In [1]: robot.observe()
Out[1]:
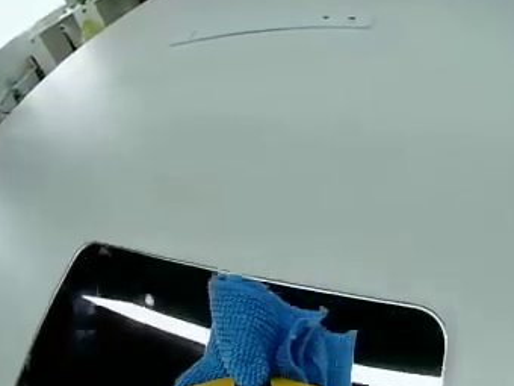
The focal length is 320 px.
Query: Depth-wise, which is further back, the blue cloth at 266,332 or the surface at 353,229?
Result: The surface at 353,229
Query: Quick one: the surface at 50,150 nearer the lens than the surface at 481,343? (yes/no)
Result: No
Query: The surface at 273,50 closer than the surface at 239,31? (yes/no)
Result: Yes
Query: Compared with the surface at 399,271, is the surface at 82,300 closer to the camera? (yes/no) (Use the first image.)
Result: No
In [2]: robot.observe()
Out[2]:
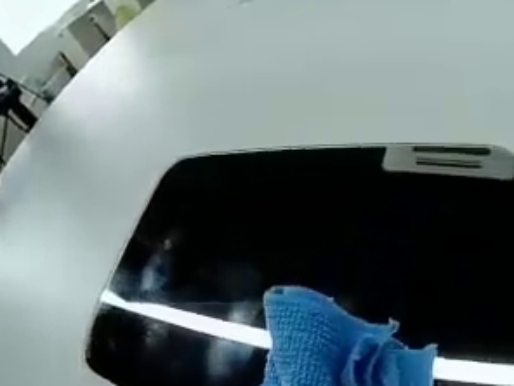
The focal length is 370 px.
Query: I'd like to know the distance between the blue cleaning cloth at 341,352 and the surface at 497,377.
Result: Roughly 6cm
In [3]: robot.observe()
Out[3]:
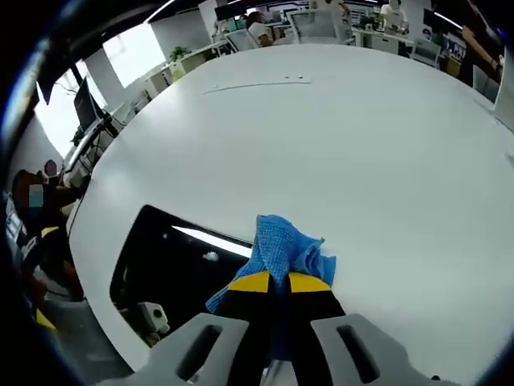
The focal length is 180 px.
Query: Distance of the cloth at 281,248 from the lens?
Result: Roughly 10cm
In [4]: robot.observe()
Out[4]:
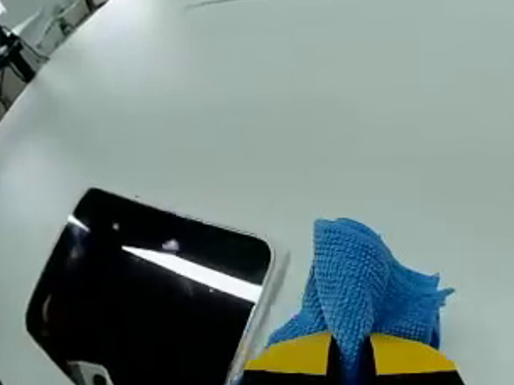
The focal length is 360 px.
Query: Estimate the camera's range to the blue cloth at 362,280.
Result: Roughly 10cm
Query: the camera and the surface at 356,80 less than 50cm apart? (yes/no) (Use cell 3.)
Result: Yes
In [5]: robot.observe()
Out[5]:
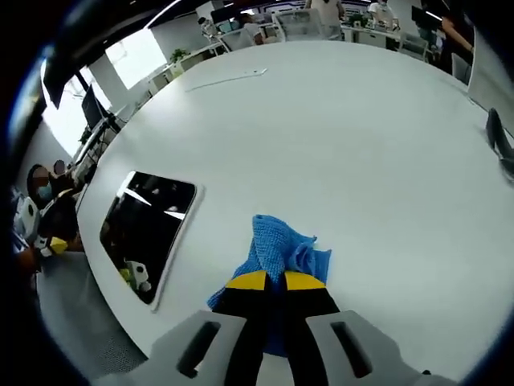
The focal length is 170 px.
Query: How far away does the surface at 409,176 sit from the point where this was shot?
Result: Roughly 13cm
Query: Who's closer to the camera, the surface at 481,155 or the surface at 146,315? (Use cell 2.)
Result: The surface at 481,155
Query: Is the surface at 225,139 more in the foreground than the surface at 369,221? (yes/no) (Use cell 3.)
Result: No
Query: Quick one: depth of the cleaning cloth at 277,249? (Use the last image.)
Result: Roughly 10cm
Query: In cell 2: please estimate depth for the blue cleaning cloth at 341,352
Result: Roughly 10cm
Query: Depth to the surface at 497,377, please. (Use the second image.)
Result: Roughly 9cm
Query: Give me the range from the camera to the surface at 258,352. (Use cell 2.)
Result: Roughly 14cm
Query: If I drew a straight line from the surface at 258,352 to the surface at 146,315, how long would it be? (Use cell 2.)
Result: Roughly 7cm
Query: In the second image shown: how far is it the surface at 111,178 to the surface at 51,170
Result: Roughly 18cm
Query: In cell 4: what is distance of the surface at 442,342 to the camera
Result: Roughly 15cm
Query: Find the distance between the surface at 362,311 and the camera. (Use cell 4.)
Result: Roughly 10cm
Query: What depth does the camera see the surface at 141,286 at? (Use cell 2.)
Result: Roughly 20cm
